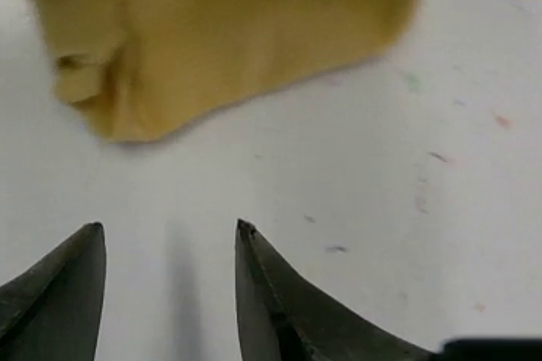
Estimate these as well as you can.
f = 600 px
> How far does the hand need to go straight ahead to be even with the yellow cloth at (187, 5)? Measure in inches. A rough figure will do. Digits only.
3
